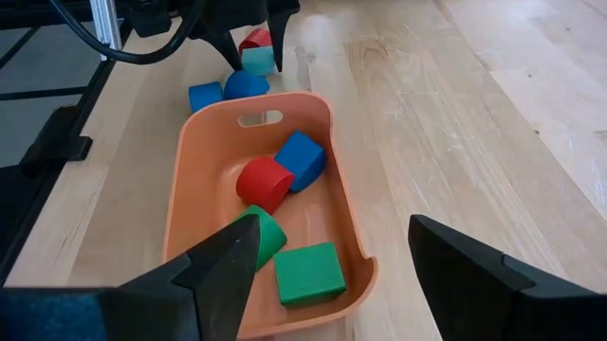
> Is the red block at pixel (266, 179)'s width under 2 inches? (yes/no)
Yes.
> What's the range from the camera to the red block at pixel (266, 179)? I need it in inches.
8.3 inches.
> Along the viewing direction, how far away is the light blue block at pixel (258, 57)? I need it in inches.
12.9 inches.
